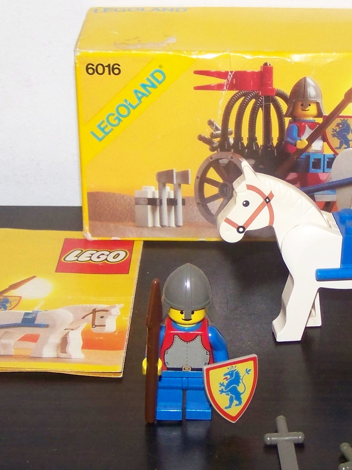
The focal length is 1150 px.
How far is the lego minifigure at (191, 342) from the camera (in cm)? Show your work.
Opposite edges: (187, 262), (179, 420)
Real size ≈ 4.3 cm
Size in pixels = √((187 − 179)² + (420 − 262)²) = 158 px
Depth = focal length × real size / size in pixels = 1150 × 4.3 / 158 = 31.3 cm
